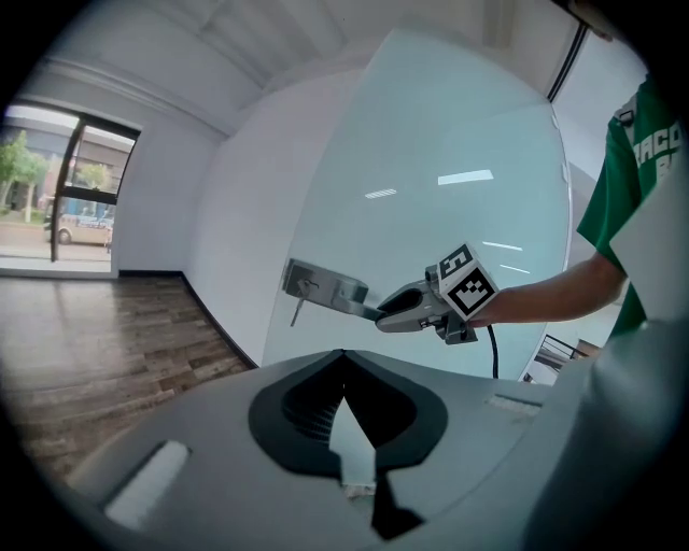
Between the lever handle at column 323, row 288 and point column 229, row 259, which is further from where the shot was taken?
point column 229, row 259
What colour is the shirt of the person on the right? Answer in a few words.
Green with white lettering
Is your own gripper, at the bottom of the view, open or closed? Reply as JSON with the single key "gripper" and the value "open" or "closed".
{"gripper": "closed"}
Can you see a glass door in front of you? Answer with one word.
Yes
